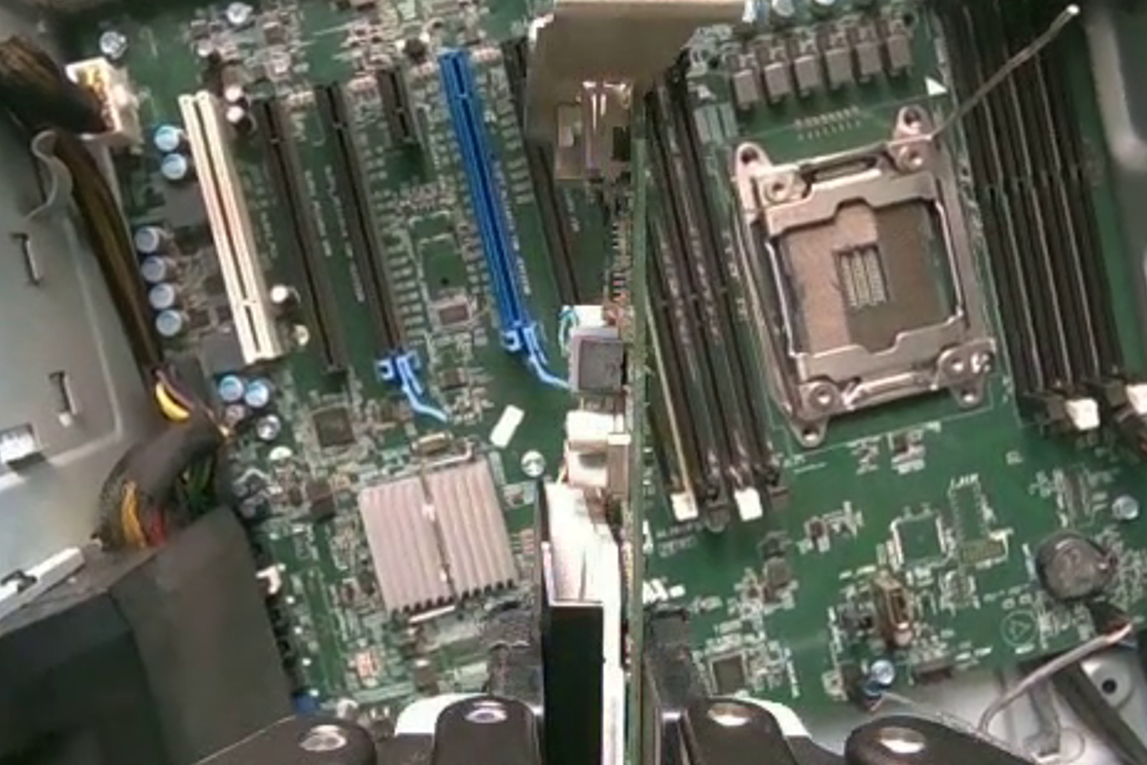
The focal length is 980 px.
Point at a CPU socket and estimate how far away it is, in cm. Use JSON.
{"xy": [857, 234], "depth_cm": 32.3}
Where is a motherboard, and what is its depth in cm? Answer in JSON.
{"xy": [872, 284], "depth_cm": 32.4}
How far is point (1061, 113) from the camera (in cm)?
32.2
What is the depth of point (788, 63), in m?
0.319
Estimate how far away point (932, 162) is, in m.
0.322
